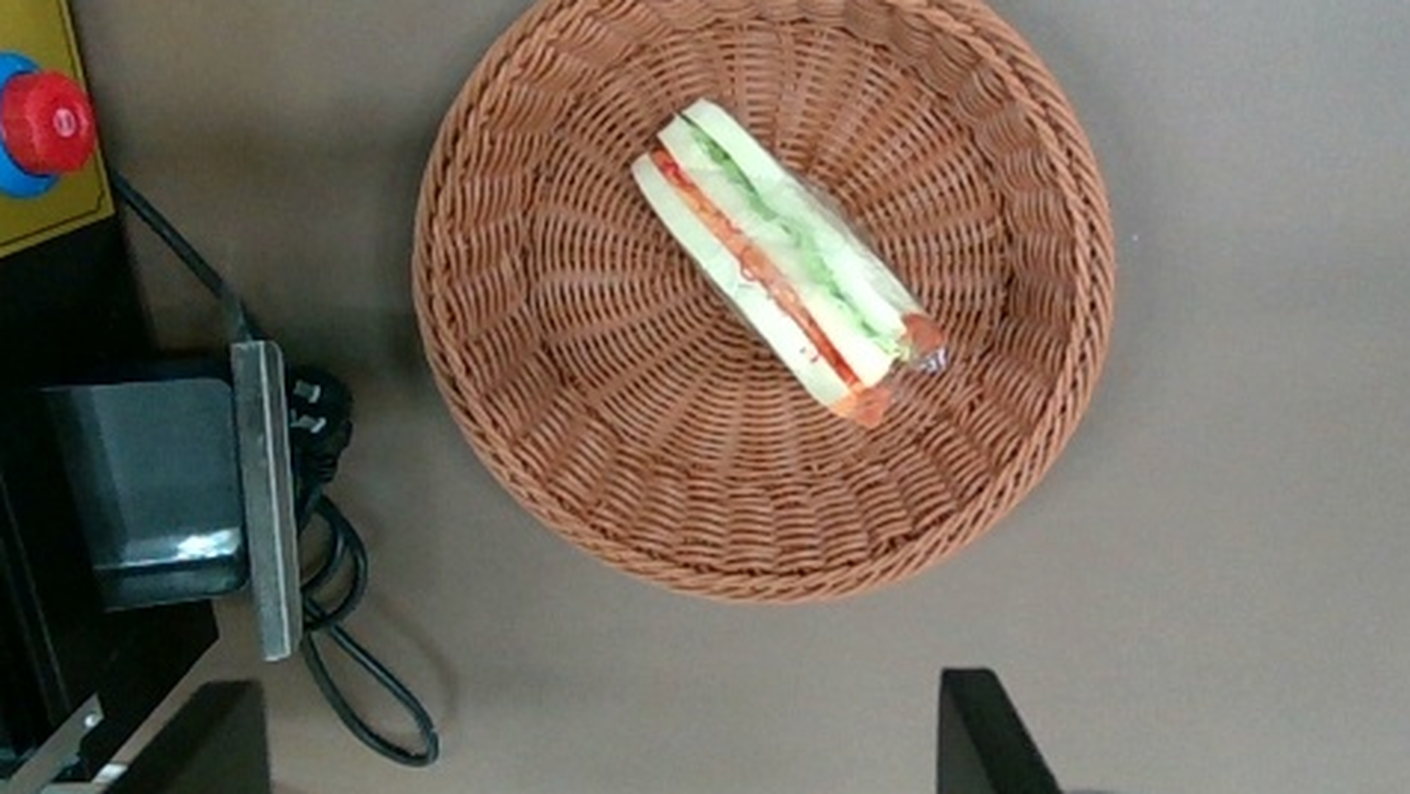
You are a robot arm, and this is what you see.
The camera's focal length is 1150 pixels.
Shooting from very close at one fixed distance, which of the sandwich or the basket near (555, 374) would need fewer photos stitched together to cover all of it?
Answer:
The sandwich.
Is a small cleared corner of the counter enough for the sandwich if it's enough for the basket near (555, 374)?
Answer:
Yes.
